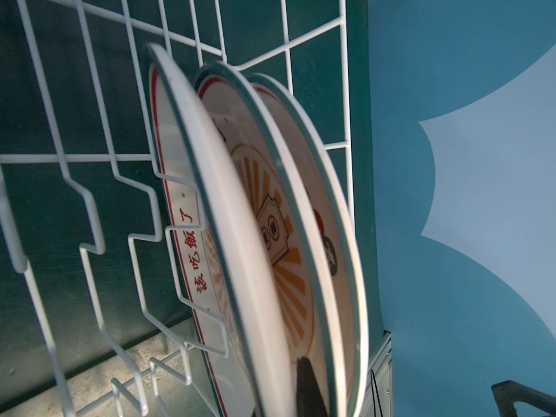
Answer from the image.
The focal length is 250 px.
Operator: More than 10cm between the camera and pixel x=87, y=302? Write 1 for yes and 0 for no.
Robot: 1
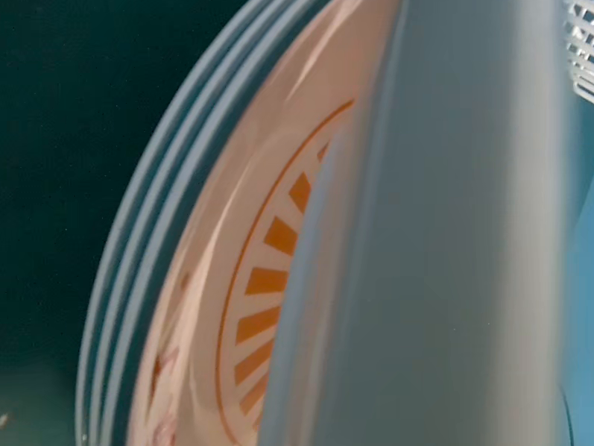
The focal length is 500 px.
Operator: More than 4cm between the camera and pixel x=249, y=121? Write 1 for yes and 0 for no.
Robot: 1
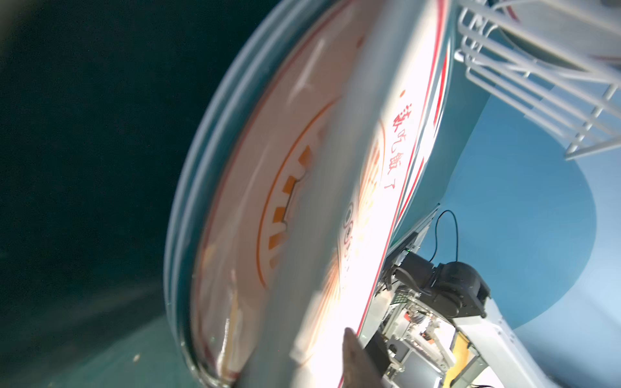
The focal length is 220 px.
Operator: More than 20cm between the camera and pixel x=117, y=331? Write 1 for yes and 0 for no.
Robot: 0
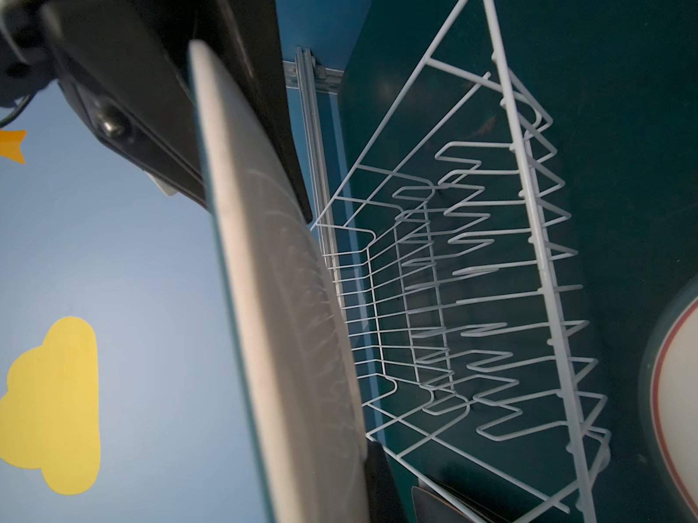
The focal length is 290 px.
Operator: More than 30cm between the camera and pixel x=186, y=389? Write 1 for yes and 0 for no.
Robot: 1
